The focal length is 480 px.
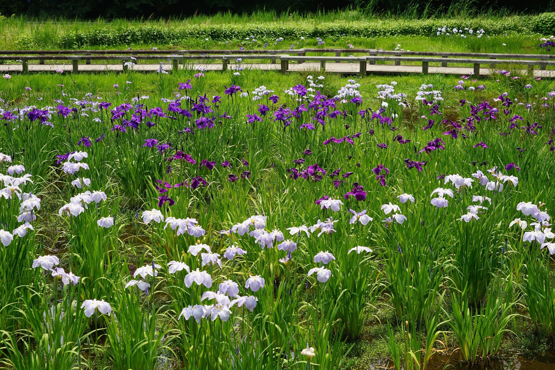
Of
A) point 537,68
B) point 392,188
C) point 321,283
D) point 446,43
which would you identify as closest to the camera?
point 321,283

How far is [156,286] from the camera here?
3141mm

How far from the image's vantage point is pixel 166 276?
316cm

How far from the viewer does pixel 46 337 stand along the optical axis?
2.12 meters

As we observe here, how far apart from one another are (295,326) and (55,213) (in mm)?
2940

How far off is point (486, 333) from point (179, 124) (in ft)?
12.5

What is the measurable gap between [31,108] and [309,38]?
1440cm

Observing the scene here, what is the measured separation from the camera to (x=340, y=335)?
6.97ft

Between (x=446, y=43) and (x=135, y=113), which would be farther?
(x=446, y=43)

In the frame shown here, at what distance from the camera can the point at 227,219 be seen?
3756mm

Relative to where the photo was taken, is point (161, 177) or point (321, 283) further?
point (161, 177)

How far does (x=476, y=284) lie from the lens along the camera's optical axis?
3039 mm

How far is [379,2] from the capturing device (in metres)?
28.9

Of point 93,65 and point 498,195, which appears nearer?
point 498,195

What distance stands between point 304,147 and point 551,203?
2.31 meters

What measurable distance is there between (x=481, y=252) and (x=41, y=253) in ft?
8.48

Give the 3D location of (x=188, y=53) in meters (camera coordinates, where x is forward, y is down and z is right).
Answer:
(13.56, -3.68, -2.49)

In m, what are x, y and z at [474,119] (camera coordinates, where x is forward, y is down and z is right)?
(6.15, -0.83, 2.50)

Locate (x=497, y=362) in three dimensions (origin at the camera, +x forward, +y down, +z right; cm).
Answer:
(263, 97, 120)

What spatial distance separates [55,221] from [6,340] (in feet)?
6.54

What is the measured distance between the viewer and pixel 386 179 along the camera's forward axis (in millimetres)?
4312

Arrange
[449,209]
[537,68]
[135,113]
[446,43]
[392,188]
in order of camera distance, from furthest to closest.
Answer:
[446,43], [537,68], [135,113], [392,188], [449,209]

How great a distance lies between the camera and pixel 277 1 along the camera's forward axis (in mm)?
29828
